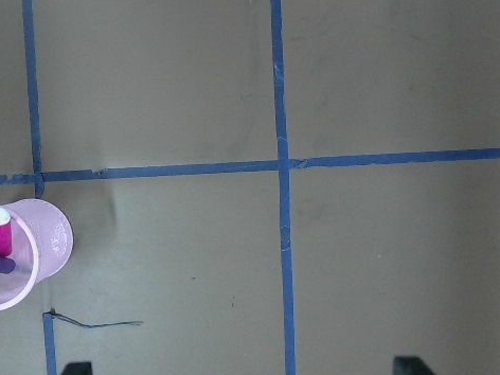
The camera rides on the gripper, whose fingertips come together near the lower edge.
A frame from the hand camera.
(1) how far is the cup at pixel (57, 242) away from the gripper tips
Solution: 33.8 centimeters
